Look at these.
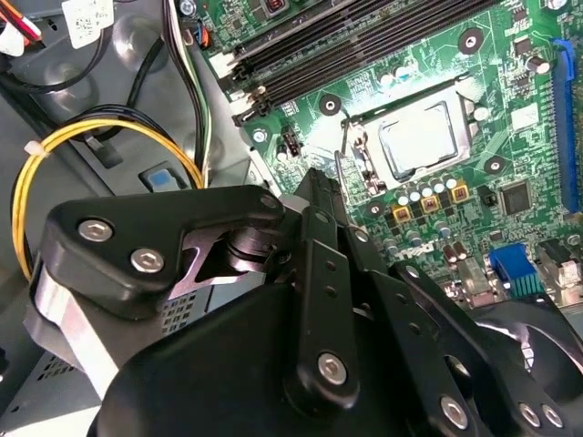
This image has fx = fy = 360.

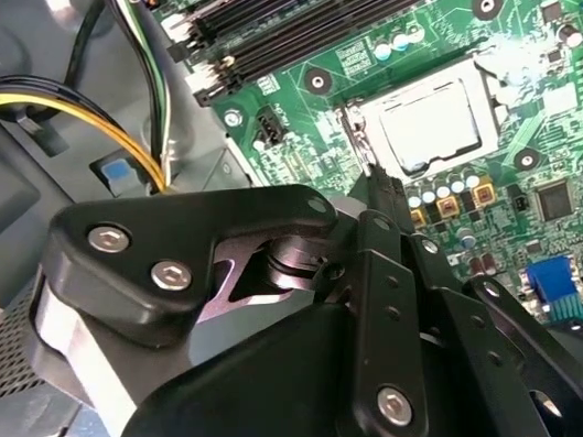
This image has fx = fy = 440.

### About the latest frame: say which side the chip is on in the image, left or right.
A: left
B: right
B

